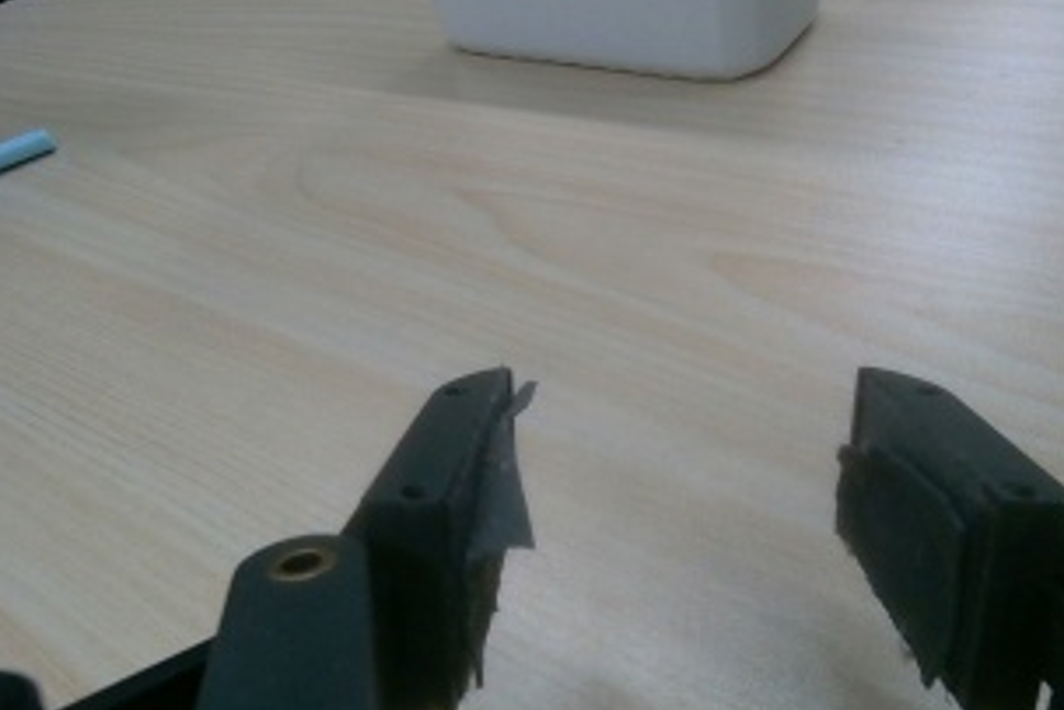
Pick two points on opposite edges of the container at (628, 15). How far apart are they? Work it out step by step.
Physical span ≈ 14.1 cm
Opposite edges: (439, 17), (813, 17)
Apparent span = 813 − 439 = 374 px
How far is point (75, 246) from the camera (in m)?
0.249
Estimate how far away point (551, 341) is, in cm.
18.1
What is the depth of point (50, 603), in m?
0.152
